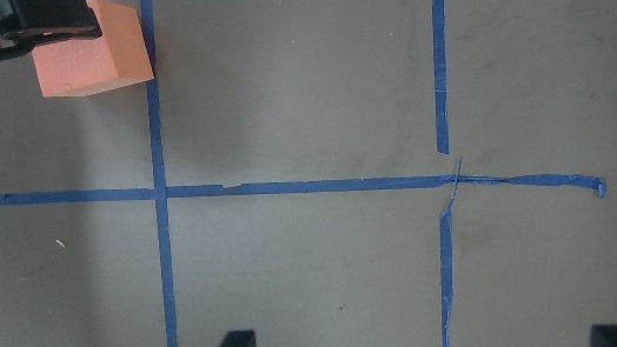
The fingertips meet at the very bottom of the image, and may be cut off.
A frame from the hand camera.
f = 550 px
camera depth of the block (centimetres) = 39.9
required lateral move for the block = left
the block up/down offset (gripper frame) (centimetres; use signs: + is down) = -8.9
